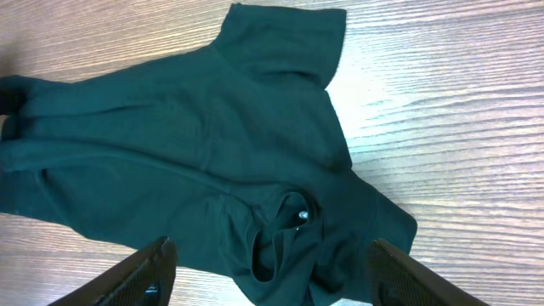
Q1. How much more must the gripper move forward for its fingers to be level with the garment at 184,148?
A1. 27.5 cm

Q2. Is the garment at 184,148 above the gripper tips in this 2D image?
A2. yes

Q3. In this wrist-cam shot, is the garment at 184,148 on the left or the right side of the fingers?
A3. left

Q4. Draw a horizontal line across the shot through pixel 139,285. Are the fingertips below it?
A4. no

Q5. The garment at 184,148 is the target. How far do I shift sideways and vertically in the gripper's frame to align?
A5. left: 12.0 cm, down: 8.2 cm

